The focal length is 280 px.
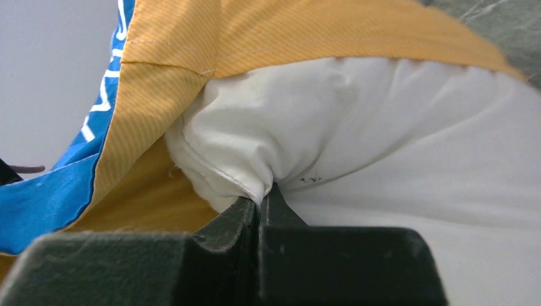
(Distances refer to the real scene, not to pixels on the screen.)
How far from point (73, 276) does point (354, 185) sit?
13.3cm

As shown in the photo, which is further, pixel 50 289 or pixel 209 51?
pixel 209 51

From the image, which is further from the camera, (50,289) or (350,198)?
(350,198)

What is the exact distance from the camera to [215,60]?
5.74 inches

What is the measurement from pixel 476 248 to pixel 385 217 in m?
0.047

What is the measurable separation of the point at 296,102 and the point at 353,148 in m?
0.039

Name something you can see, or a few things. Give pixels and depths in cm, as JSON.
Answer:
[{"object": "pillow", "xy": [255, 134], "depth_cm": 13.0}]

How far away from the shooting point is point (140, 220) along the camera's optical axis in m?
0.154

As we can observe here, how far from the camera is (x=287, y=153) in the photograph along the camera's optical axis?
13.4 centimetres

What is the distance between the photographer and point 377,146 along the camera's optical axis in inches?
5.70

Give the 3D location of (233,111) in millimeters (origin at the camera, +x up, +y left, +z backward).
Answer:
(19, 20, -130)

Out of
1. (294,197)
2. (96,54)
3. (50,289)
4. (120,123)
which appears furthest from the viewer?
(96,54)

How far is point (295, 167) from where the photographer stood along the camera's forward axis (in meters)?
0.142

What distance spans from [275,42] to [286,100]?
34mm

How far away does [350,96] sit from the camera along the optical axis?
0.456 feet

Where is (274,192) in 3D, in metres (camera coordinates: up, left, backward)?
(-0.018, 0.000, -0.126)

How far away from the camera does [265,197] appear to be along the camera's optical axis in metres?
0.119

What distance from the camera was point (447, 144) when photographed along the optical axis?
14.5 cm
